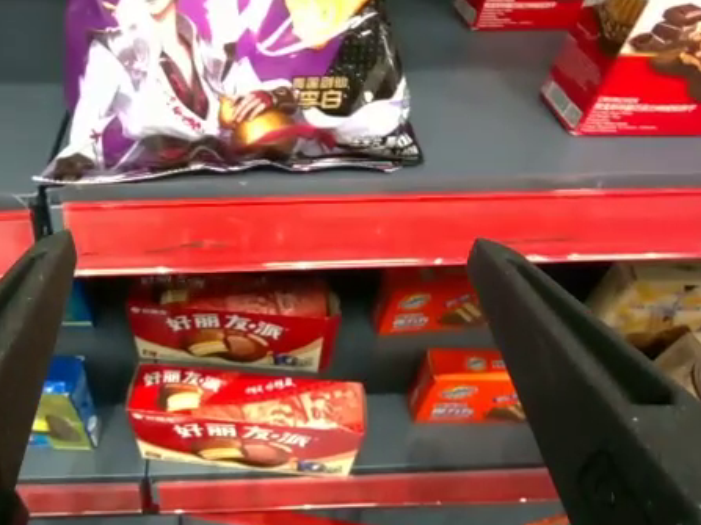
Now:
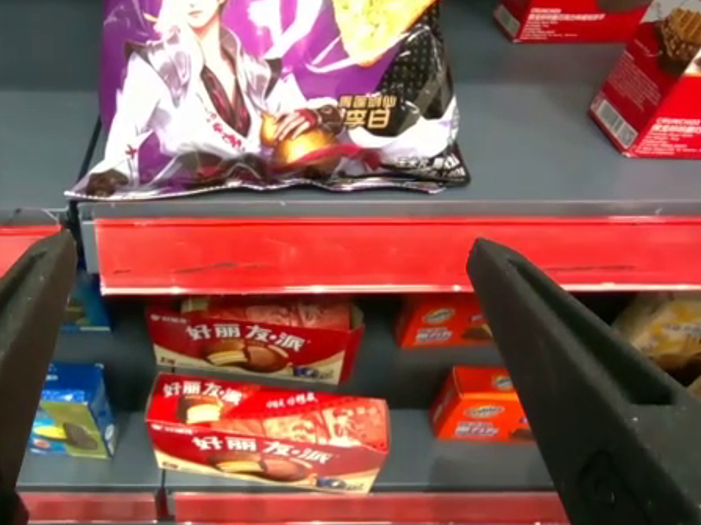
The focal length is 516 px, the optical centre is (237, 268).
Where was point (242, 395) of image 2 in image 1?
[221, 382]
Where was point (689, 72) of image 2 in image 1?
[624, 52]
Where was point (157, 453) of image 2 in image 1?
[140, 443]
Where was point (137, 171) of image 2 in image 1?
[102, 155]
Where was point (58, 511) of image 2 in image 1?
[48, 504]
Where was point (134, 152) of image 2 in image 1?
[98, 136]
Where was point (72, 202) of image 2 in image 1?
[41, 187]
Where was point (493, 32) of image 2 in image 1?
[452, 20]
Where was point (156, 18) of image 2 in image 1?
[114, 5]
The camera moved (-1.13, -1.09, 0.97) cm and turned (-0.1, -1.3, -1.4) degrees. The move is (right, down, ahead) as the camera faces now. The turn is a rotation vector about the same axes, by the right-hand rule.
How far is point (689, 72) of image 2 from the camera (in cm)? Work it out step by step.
Same point in image 1: (624, 52)
Lens distortion: small
Without the rotation = (624, 52) rotated by (0.1, 1.3, 1.4) degrees = (648, 57)
Parallax in x = 648 − 689 = -41 px
Pixels from centre = 648 − 237 = 411 px
Depth = (focal length × move right − pixels from centre × move ahead) ÷ parallax = (516 × (-1.13) − 411 × 0.97) ÷ (-41) = (-583.08 − 398.67) ÷ (-41) = -981.75 ÷ (-41) = 23.9 cm
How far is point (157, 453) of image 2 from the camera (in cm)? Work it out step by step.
Same point in image 1: (140, 443)
Lens distortion: small
Without the rotation = (140, 443) rotated by (0.1, 1.3, 1.4) degrees = (148, 439)
Parallax in y = 439 − 453 = -14 px
Pixels from centre = 439 − 268 = 171 px
Depth = (focal length × move down − pixels from centre × move ahead) ÷ parallax = (516 × (-1.09) − 171 × 0.97) ÷ (-14) = (-562.44 − 165.87) ÷ (-14) = -728.31 ÷ (-14) = 52.0 cm
